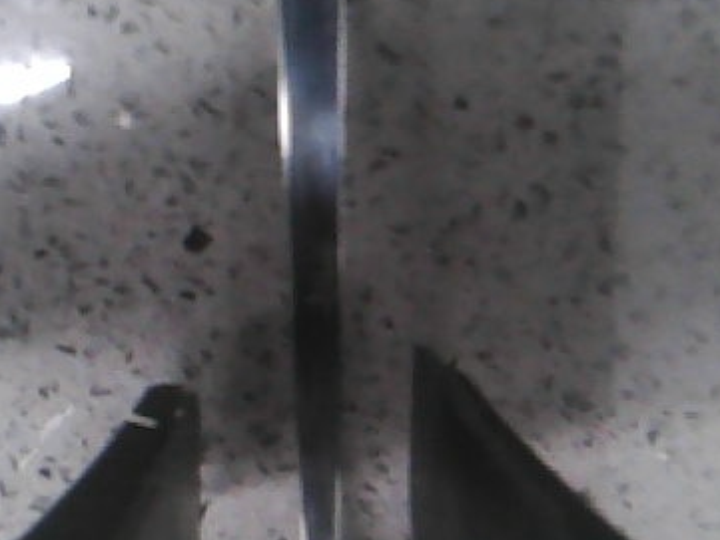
I want to know how far the spot at (60, 475) is from the camera. (Unit: centimetres) Digits only. -> 13.2
Determine whether the spot at (655, 485) is positioned at a distance of less than 30 centimeters from the camera. Return a boolean. -> true
What's the depth of the spot at (537, 176) in this frame (centimetres)? Digits only. -> 12.5
nearer the camera? the spot at (256, 204) or the spot at (699, 505) -> spot at (256, 204)
